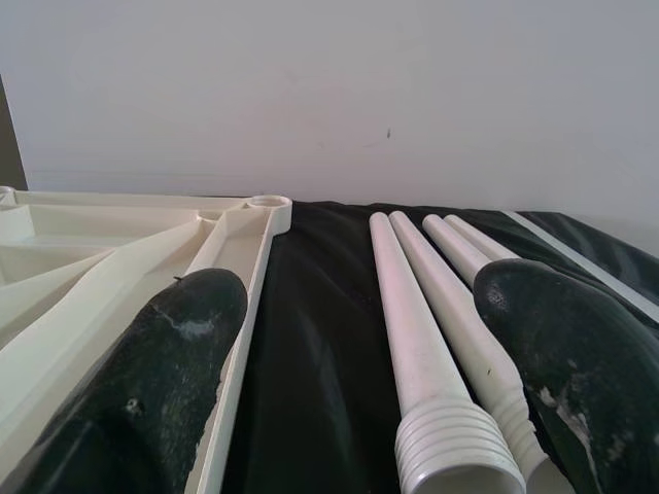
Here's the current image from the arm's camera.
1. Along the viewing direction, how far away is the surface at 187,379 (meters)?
Depth: 0.071 meters.
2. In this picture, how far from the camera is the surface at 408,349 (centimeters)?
About 23.4 centimeters from the camera.
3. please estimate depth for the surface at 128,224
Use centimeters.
The camera is 45.7 centimeters from the surface at 128,224.
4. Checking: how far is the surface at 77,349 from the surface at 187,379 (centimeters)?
Close to 23.2 centimeters.
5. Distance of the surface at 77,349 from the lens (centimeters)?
The surface at 77,349 sits about 25.7 centimeters away.
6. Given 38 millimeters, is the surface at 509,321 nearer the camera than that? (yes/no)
no
